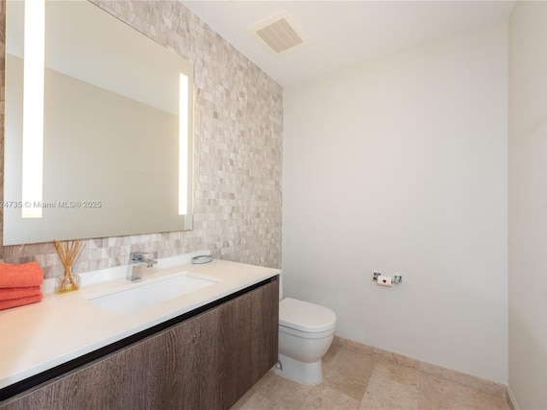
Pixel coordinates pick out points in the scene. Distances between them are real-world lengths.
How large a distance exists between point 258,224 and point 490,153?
1.75 meters

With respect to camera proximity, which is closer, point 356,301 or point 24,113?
point 24,113

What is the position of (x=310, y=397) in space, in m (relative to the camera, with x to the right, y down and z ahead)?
(0.23, 1.21, 1.54)

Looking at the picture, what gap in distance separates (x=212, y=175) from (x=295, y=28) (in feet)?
3.84

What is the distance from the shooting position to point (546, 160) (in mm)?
1036

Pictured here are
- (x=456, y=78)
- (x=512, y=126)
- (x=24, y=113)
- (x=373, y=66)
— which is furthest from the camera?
(x=373, y=66)

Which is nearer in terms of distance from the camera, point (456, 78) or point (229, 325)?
point (229, 325)

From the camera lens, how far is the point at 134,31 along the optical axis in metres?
1.33

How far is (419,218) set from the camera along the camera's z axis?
179 cm

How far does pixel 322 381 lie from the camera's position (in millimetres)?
1676

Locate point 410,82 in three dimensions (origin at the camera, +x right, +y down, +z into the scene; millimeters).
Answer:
(1055, -941, 1842)

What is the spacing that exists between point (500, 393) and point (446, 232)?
1.05 m

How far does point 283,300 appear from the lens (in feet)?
6.84

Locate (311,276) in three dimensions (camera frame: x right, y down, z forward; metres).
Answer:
(0.36, 0.66, 2.28)

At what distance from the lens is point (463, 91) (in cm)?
165

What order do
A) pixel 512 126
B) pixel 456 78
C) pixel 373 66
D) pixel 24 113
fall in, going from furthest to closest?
pixel 373 66
pixel 456 78
pixel 512 126
pixel 24 113

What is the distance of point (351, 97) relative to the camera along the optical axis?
2.11 metres

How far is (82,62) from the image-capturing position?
1.17 m

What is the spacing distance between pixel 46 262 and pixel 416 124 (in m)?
2.30

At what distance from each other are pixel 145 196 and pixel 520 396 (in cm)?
234

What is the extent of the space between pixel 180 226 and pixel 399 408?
172cm

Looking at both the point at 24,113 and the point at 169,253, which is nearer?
the point at 24,113

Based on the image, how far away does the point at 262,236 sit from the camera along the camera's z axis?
2226mm
